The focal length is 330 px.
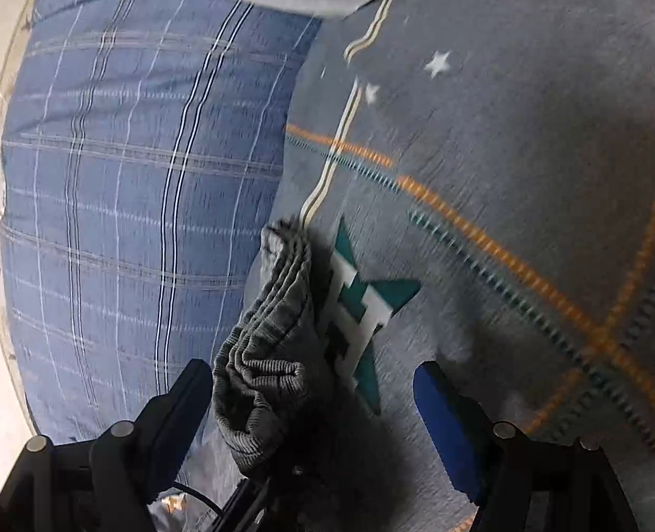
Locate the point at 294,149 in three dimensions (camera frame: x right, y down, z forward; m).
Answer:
(-0.028, -0.104, 0.275)

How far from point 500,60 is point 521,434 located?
0.467 feet

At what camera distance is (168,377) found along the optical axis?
443mm

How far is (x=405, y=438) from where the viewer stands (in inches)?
5.21

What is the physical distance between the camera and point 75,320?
386mm

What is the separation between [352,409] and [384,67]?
0.205 m

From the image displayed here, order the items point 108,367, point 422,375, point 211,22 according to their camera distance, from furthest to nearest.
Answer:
1. point 108,367
2. point 211,22
3. point 422,375

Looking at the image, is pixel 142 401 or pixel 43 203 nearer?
pixel 43 203

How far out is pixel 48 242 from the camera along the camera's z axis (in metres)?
0.334

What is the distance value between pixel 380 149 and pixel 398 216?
0.149 ft

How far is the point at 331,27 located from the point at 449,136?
21.4cm

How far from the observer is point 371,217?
17.5 cm

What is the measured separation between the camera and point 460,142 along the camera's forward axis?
0.127m

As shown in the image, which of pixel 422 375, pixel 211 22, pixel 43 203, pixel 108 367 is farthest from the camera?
pixel 108 367

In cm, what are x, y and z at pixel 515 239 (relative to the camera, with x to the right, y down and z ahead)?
(6.8, -1.0, 10.3)

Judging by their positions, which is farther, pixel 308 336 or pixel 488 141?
pixel 308 336

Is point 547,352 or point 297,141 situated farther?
point 297,141

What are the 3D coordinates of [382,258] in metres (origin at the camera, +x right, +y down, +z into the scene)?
(0.028, -0.004, 0.164)

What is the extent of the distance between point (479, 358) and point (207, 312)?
37.6cm

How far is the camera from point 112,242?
0.348m

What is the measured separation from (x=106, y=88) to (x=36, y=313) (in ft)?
1.256

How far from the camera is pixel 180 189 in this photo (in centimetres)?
33.4

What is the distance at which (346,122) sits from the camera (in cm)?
20.9
